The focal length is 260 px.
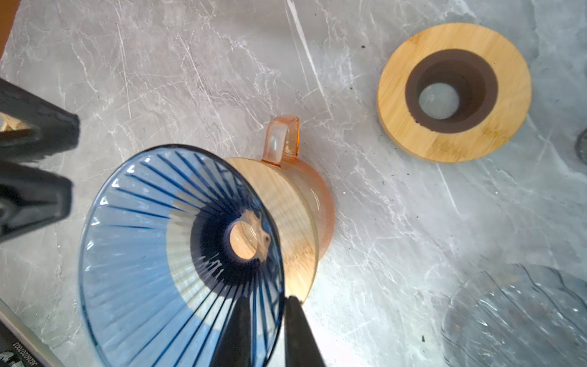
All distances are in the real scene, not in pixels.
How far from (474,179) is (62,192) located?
261 mm

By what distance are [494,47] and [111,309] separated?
282mm

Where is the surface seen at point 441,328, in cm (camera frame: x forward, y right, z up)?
(22.7, 11.7, -10.7)

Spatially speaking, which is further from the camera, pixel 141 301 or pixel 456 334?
pixel 456 334

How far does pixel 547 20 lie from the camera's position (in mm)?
209

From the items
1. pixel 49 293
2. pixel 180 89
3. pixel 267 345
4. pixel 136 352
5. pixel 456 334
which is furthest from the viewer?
pixel 49 293

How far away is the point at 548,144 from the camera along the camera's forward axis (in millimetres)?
211

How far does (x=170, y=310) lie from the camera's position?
133 millimetres

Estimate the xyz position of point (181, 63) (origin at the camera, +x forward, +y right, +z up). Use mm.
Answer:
(277, -128, 128)

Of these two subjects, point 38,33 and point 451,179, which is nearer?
point 451,179

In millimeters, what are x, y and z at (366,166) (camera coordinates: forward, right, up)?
(238, 65, 16)

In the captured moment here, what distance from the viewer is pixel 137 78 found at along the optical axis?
0.290 m

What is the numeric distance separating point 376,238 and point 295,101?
0.460ft

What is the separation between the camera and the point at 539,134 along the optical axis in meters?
0.212

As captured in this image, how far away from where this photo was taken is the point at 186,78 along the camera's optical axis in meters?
0.276

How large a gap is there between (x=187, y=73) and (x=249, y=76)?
0.076 metres

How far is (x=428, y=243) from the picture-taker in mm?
228

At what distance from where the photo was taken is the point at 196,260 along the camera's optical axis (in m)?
0.152

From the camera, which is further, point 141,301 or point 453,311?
point 453,311

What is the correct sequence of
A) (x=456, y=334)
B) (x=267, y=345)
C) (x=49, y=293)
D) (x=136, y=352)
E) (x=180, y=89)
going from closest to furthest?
(x=267, y=345)
(x=136, y=352)
(x=456, y=334)
(x=180, y=89)
(x=49, y=293)

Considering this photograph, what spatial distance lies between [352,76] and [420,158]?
91mm

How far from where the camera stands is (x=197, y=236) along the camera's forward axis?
0.499 feet

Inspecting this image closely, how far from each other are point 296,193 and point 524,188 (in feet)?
0.621
